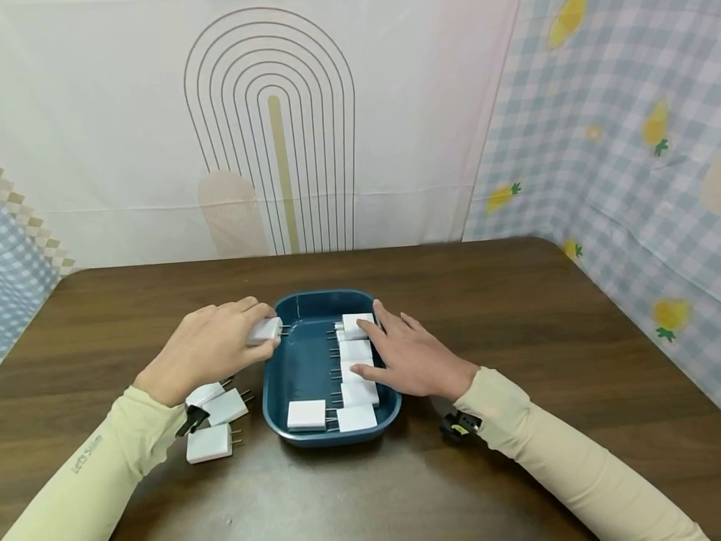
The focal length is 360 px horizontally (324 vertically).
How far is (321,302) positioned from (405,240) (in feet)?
0.821

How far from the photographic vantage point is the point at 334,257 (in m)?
0.734

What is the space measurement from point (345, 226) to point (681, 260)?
0.521m

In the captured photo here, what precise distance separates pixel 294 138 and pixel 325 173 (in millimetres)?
85

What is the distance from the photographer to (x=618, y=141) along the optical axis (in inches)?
23.55

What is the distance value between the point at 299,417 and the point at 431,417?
0.172m

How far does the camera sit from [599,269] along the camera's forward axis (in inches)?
26.20

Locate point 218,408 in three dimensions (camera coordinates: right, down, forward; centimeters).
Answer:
(-18.1, 19.5, 45.1)

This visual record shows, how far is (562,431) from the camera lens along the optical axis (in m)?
0.368

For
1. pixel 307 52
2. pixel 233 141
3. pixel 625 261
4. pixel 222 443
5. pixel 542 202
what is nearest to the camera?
pixel 222 443

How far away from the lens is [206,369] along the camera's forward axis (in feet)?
1.175

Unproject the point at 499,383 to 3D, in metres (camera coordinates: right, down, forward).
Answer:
(0.146, 0.133, 0.384)

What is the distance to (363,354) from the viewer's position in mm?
519

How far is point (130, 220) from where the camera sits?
2.053 feet

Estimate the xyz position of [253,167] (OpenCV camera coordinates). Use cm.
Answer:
(-17.7, -18.8, 58.6)

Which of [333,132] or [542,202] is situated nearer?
[333,132]

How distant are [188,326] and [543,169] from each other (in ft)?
2.240

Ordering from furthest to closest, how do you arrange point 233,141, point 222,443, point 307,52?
1. point 233,141
2. point 307,52
3. point 222,443

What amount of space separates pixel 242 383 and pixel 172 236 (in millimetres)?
353

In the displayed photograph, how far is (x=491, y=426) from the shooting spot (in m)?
0.373

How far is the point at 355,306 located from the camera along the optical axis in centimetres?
62.1

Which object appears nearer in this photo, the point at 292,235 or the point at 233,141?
the point at 233,141
